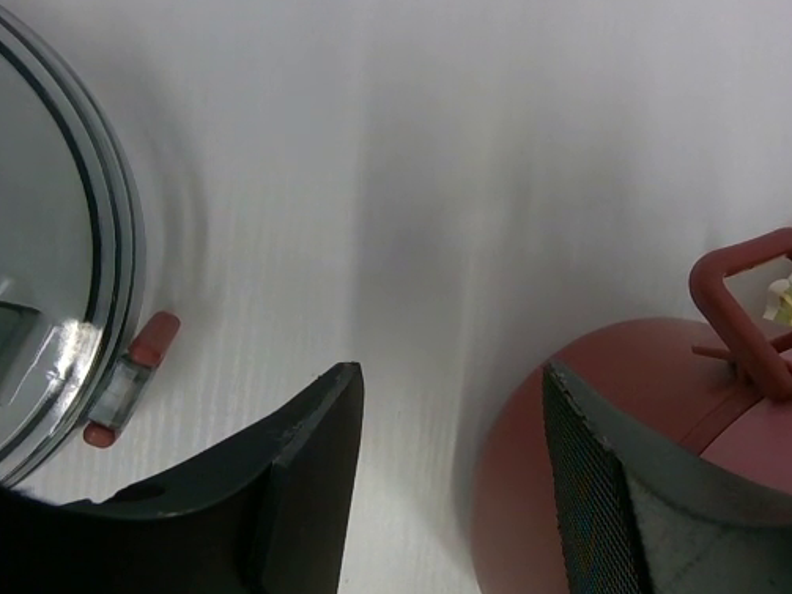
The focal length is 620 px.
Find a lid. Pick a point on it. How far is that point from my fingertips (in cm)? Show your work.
Where the fingertips would meet: at (448, 378), depth ≈ 14.9 cm
Lid: at (35, 211), depth ≈ 14.7 cm
Ahead = object depth − fingertip depth = 14.7 − 14.9 = -0.2 cm
Right of the fingertips ≈ -10.0 cm
Down from the fingertips ≈ -4.0 cm
Total distance = √(ahead² + right² + down²) = √((-0.2)² + (-10.0)² + (-4.0)²) = 10.8 cm
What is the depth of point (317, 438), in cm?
10.4
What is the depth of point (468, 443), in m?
0.23
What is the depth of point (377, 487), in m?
0.22
